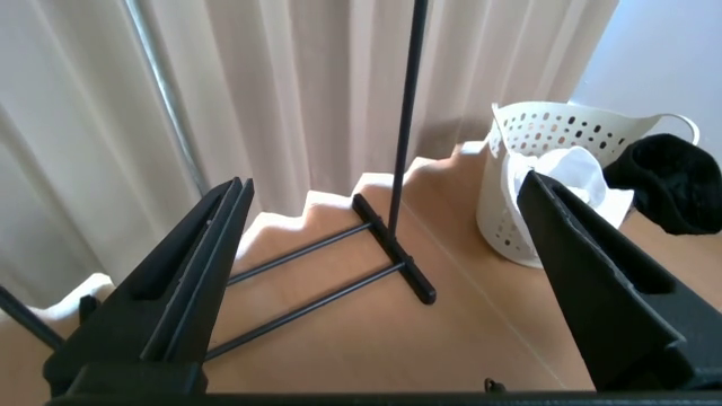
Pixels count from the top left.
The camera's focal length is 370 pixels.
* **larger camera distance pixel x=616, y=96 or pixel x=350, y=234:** pixel x=616, y=96
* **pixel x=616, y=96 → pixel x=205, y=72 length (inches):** 53.2
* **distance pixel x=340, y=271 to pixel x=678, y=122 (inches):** 35.7
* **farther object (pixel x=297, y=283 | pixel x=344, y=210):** pixel x=344, y=210
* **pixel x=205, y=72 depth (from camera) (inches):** 28.2
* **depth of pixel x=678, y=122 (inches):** 34.3
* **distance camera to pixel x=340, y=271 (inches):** 39.8
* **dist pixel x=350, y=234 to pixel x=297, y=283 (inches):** 8.4
